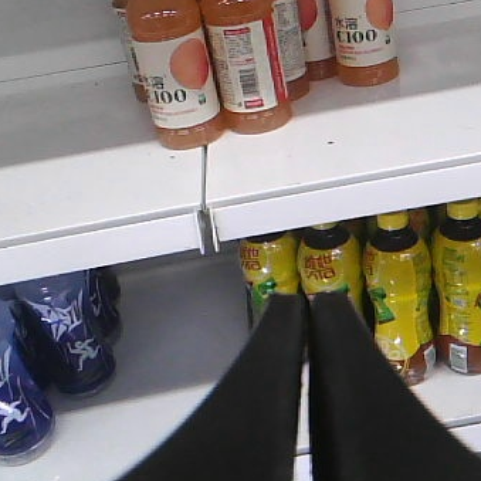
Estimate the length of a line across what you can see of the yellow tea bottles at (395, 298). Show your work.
True size ≈ 6.1 cm
Edge pixels: (370, 300), (430, 296)
Size in the image = sqrt((430 - 370)^2 + (300 - 296)^2) = 60 px
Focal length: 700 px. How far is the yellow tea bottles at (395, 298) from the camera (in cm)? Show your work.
Distance = focal length * true size / size in the image = 700 * 6.1 / 60 = 71.2 cm
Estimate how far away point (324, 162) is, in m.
0.59
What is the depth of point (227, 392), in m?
0.09
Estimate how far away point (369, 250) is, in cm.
69.1
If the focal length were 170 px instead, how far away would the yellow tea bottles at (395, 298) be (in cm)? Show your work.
Distance = focal length * true size / size in the image = 170 * 6.1 / 60 = 17.3 cm
